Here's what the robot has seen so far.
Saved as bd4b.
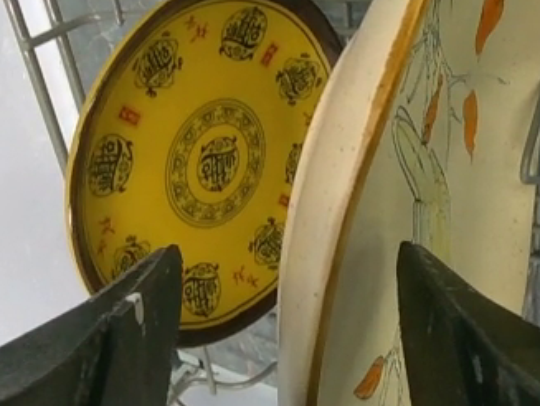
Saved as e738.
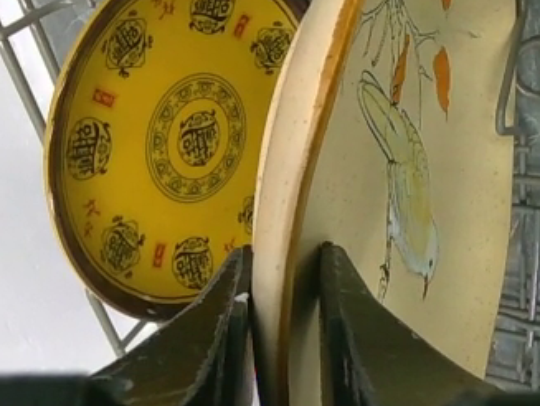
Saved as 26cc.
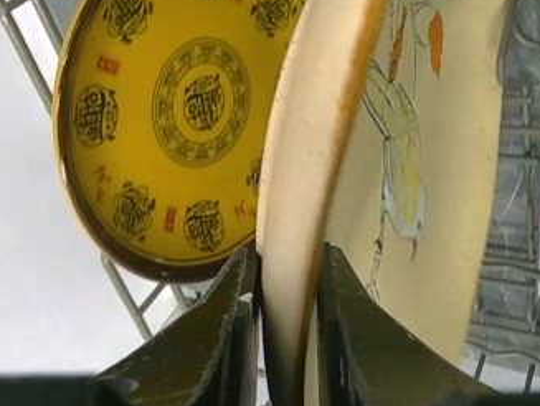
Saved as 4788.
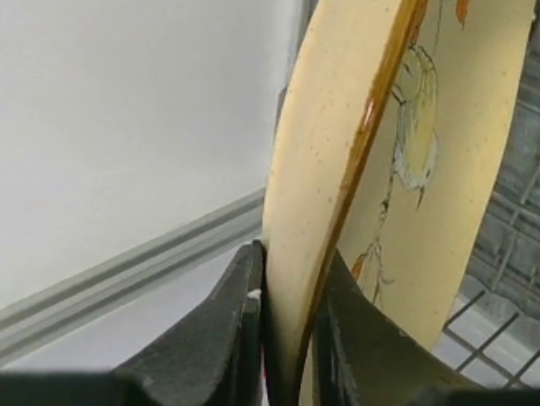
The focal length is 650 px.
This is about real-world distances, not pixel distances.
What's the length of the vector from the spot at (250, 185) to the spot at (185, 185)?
It comes to 3.4 inches.

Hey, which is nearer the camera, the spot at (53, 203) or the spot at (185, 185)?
That would be the spot at (53, 203).

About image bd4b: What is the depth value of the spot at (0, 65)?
It's 15.6 inches away.

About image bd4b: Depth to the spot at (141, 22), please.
8.2 inches.

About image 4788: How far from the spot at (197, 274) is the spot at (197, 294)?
Just about 1.0 inches.

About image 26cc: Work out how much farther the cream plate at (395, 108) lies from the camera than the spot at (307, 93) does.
By about 3.0 inches.

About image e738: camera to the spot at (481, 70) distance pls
The spot at (481, 70) sits about 9.2 inches away.

